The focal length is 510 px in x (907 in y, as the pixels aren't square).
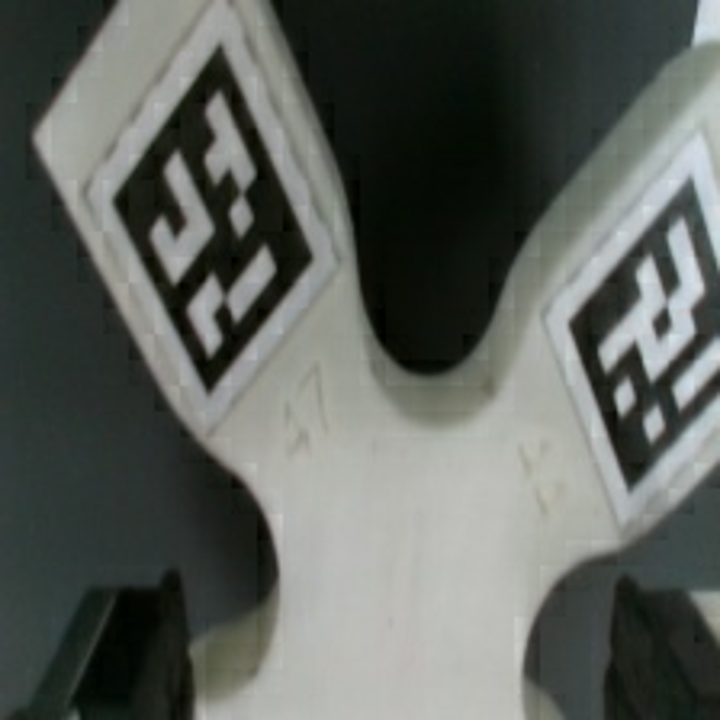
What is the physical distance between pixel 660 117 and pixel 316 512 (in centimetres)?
5.9

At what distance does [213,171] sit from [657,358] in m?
0.07

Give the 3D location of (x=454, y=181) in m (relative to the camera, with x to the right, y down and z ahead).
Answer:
(0.019, -0.021, 0.108)

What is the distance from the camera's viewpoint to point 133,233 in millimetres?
72

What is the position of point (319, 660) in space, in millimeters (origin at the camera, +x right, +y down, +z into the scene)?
(-7, 28, 82)

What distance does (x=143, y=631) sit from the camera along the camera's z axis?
73mm

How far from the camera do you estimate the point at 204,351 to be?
0.246 ft

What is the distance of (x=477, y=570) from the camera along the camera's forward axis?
80 mm

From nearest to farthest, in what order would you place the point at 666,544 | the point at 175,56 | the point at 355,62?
the point at 175,56 → the point at 355,62 → the point at 666,544

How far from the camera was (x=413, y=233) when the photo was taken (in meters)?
0.11

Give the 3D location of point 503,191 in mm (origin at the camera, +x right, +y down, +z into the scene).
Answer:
(30, -20, 109)

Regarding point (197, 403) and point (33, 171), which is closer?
point (197, 403)

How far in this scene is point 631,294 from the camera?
7.2 cm

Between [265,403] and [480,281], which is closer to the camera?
[265,403]

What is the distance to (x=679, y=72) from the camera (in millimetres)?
73

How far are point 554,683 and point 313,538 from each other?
0.08 metres

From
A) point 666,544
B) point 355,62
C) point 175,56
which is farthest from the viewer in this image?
point 666,544

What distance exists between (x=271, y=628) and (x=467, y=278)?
0.194 ft

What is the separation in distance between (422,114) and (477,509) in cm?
5.0

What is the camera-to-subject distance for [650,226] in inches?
2.79

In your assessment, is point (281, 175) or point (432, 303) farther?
point (432, 303)

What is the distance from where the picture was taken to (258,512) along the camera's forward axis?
4.79 inches
